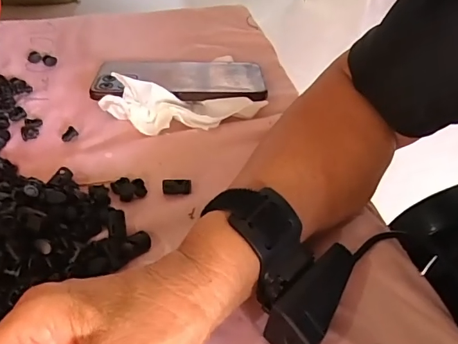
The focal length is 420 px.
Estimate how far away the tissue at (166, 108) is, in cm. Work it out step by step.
Edge pixels: (116, 76), (267, 103)
Actual size across the line of sight ≈ 13.2 cm
Size in pixels = √((267 - 116)² + (103 - 76)²) = 153 px
Distance from the camera = focal length × actual size / size in pixels = 420 × 13.2 / 153 = 36.2 cm
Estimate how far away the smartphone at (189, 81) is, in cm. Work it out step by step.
Edge pixels: (93, 81), (264, 81)
Actual size across the line of sight ≈ 16.7 cm
Size in pixels = 264 - 93 = 171 px
Distance from the camera = focal length × actual size / size in pixels = 420 × 16.7 / 171 = 41.0 cm
